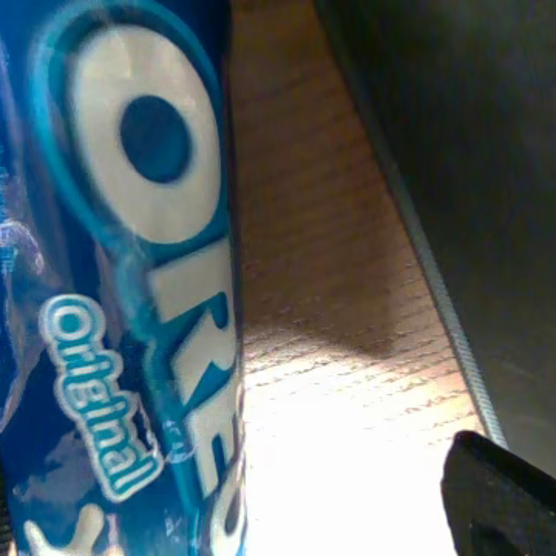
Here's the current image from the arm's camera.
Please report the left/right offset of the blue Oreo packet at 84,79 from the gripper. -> About 1.7 cm left.
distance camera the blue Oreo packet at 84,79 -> Maybe 6.1 cm.
